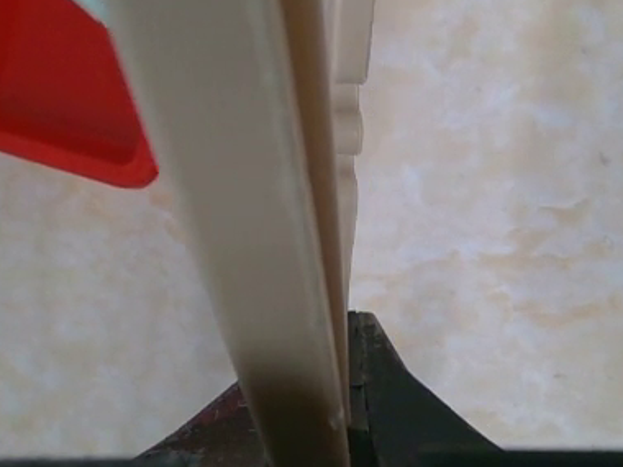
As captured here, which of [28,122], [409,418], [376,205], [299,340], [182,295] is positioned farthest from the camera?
[28,122]

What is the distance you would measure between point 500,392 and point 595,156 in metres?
0.146

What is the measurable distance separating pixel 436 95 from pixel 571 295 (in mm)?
141

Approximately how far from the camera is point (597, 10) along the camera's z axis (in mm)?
387

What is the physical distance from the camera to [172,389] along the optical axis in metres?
0.493

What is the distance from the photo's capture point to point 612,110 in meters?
0.384

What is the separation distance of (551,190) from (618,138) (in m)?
0.046

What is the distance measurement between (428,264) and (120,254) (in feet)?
0.729

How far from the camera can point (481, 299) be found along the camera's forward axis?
41.2cm

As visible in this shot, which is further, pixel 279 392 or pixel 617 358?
pixel 617 358

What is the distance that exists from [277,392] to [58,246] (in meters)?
0.502

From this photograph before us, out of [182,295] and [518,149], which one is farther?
[182,295]

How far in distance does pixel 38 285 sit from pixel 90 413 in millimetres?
102

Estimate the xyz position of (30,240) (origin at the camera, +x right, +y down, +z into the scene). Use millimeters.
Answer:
(-208, 5, 541)

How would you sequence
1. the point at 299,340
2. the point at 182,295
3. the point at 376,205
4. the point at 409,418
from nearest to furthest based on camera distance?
the point at 299,340, the point at 409,418, the point at 376,205, the point at 182,295

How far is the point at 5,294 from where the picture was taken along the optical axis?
1.805 feet

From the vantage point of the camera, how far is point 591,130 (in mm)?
389

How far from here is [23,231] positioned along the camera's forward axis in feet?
1.783

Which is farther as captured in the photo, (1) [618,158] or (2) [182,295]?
(2) [182,295]

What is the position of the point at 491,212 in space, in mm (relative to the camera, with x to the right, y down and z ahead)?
(106, -12, 410)

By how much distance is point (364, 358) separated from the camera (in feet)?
0.365

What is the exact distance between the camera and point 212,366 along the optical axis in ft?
1.578

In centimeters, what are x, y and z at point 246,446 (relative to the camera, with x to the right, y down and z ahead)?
(-0.7, 2.4, 8.1)
